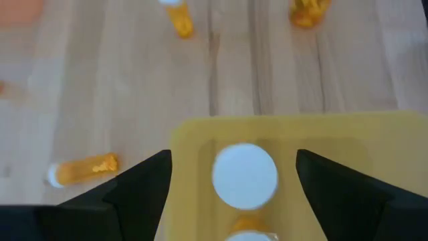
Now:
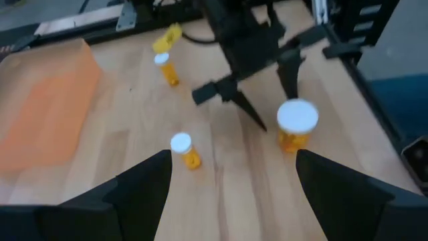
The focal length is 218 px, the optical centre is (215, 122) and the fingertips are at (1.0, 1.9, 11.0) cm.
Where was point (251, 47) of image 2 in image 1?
out of view
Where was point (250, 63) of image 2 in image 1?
out of view
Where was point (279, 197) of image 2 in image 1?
[279, 74]
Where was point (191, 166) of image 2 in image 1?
[182, 32]
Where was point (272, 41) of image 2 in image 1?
out of view
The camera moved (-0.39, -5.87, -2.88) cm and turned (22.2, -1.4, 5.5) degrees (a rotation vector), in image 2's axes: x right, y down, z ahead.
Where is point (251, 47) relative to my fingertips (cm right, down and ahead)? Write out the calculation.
Match in image 1: out of view, so can't triangulate
Estimated depth ≈ 22.3 cm
Right of the camera ≈ 3.6 cm
Down from the camera ≈ -7.8 cm
Offset = (right, down, depth) − fingertips = (3.6, -7.8, 22.3) − (1.0, 1.9, 11.0) = (2.6, -9.7, 11.3) cm
Between the fingers? no
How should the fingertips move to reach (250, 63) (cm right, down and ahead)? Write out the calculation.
Match in image 1: out of view, so can't triangulate
Estimated depth ≈ 23.5 cm
Right of the camera = (x − centre x) × depth ÷ focal length = (250 − 215) × 23.5 ÷ 218 = 3.8 cm
Down from the camera = (y − centre y) × depth ÷ focal length = (63 − 122) × 23.5 ÷ 218 = -6.4 cm
Offset = (right, down, depth) − fingertips = (3.8, -6.4, 23.5) − (1.0, 1.9, 11.0) = (2.8, -8.3, 12.5) cm
Between the fingers? no
